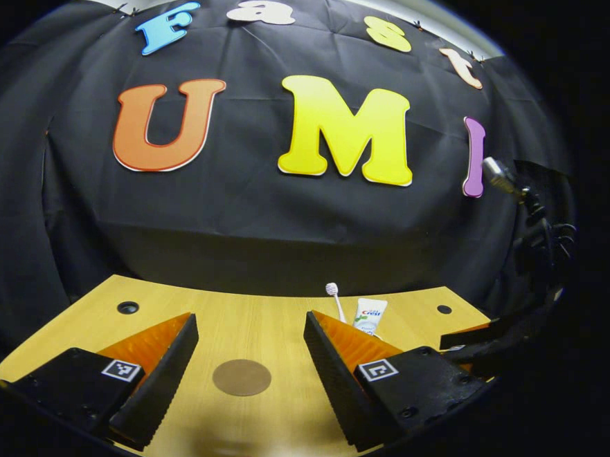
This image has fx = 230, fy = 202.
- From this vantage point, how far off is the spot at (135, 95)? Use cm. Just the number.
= 35.9
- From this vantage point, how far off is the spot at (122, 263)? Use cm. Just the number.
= 44.9
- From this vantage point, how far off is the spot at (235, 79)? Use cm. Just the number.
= 43.5
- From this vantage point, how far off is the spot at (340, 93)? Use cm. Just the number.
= 47.3
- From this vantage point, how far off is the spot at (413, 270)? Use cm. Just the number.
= 65.4
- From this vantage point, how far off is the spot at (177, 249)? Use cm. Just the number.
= 47.1
